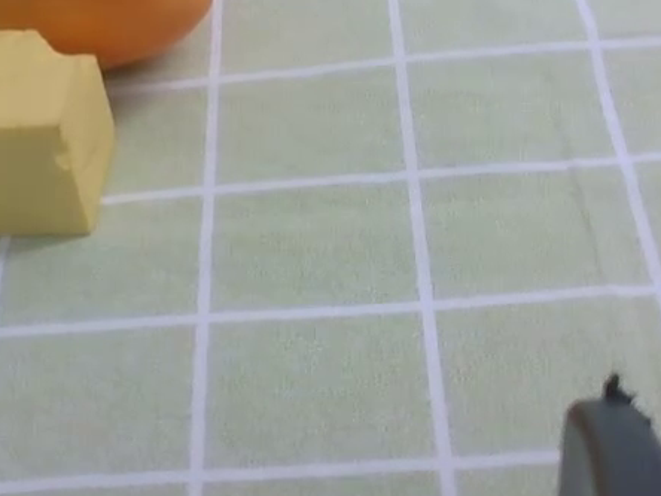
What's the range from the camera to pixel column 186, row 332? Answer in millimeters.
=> Roughly 287 millimeters.
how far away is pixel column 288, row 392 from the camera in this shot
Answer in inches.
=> Around 10.8 inches.
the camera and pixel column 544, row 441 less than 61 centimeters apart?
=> Yes.
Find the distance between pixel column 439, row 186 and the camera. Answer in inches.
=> I'd estimate 12.2 inches.
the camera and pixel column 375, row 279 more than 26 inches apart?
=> No.
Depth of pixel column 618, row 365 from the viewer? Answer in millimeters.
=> It's roughly 271 millimeters from the lens.
